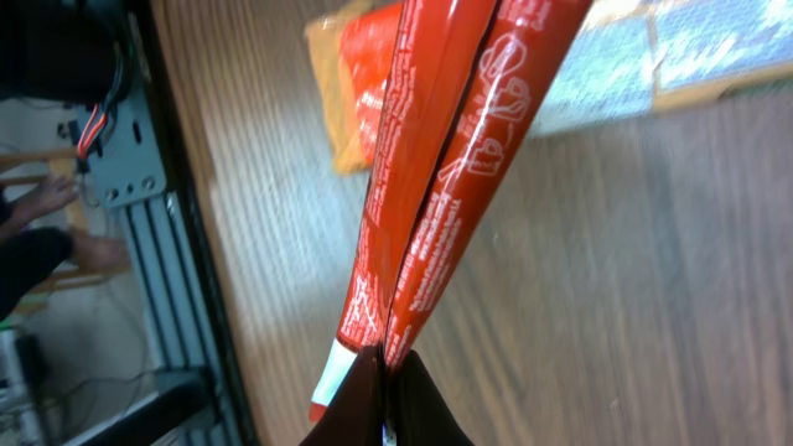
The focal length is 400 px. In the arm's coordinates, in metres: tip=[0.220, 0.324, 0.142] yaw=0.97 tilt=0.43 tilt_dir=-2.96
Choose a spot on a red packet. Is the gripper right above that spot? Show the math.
Red packet: pixel (436, 186)
Where the gripper would land: (472, 249)
Error right in the image ≈ 0.013 m, after correcting for the viewing angle (in raw pixels, the point is left of the landing spot)
Error up in the image ≈ 0.044 m
Image right, in the arm's axes = (cos(yaw), sin(yaw)) = (cos(0.97), sin(0.97)) = (0.565, 0.825)
Image up, in the arm's axes = (-sin(yaw), cos(yaw)) = (-0.825, 0.565)
Move = error right × image right + error up × image up = 0.013 × (0.565, 0.825) + 0.044 × (-0.825, 0.565) = (-0.029, 0.036) m
Target = tip + move = (0.220, 0.324) + (-0.029, 0.036) = (0.191, 0.360) m
Distance to move = √((-0.029)² + 0.036²) = 0.046 m
Lined up (within 0.02 m)? 0.046 ≥ 0.02, so no
